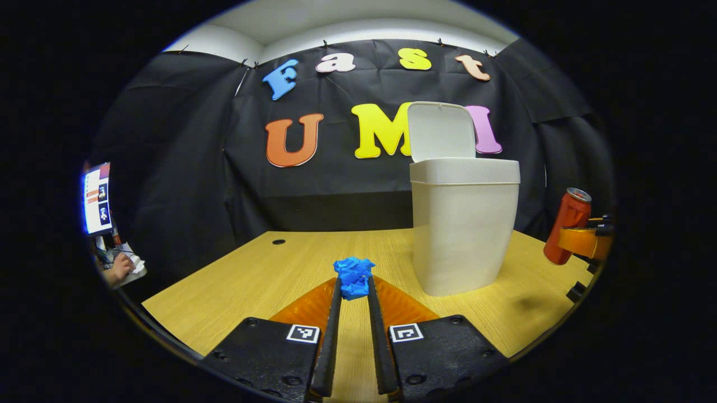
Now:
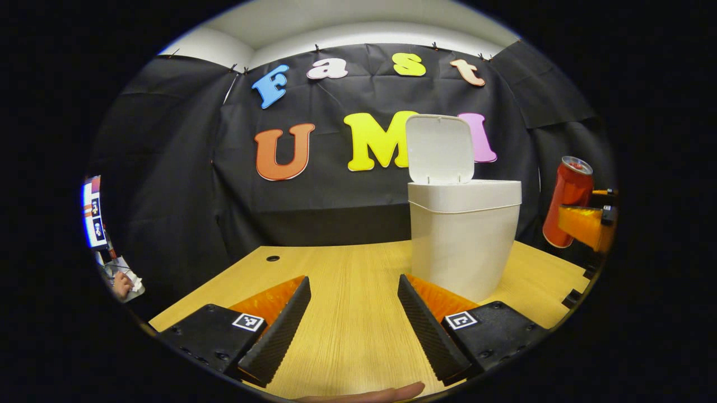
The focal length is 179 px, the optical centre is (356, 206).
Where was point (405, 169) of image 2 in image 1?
[410, 156]
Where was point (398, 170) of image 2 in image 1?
[404, 158]
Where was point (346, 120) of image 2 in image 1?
[353, 110]
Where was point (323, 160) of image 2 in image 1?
[331, 148]
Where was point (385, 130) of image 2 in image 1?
[391, 119]
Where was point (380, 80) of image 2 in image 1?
[386, 74]
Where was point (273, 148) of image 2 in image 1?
[283, 136]
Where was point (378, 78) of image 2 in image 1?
[385, 72]
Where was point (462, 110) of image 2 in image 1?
[468, 103]
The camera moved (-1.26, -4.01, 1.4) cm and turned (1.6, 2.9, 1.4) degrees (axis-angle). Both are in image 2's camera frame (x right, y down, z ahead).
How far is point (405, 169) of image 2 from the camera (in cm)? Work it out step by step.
In image 1: (410, 156)
Lens distortion: too large to triangulate
Depth by eye: about 68.4 cm
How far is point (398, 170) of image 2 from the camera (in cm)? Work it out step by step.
In image 1: (404, 158)
Lens distortion: too large to triangulate
Depth by eye: about 68.4 cm
